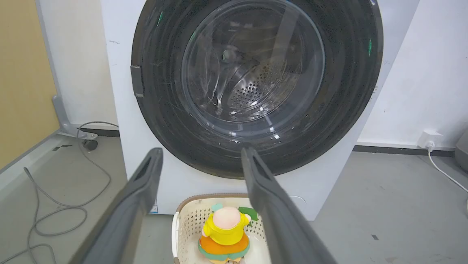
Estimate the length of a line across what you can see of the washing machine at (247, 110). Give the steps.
True size ≈ 61.3 cm
Opposite edges: (116, 110), (371, 110)
Size in the image = 371 - 116 = 255 px
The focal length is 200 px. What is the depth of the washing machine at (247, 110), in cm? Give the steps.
Distance = focal length · true size / size in the image = 200 · 61.3 / 255 = 48.1 cm
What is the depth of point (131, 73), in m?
0.40
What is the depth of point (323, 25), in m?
0.38
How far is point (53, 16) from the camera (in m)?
0.83
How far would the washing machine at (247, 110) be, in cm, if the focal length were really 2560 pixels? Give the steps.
Distance = focal length · true size / size in the image = 2560 · 61.3 / 255 = 615.4 cm
